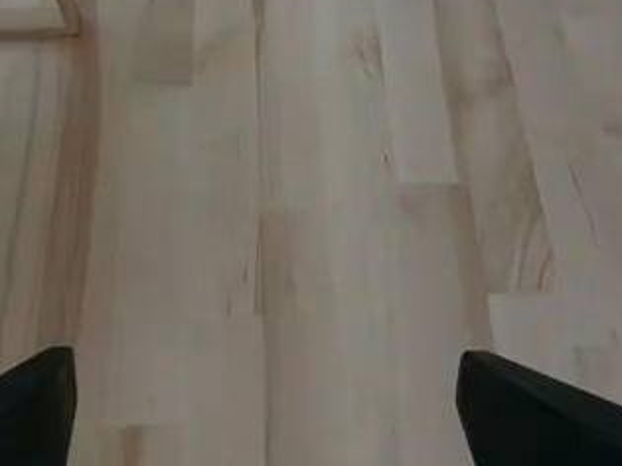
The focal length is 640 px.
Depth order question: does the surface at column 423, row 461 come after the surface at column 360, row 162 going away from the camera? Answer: No
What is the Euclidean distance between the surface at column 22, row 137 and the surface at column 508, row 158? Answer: ~33.7 cm
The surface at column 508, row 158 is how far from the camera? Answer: ~46.2 cm
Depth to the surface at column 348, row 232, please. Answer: ~42.4 cm
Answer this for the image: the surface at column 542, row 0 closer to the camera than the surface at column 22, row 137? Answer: No
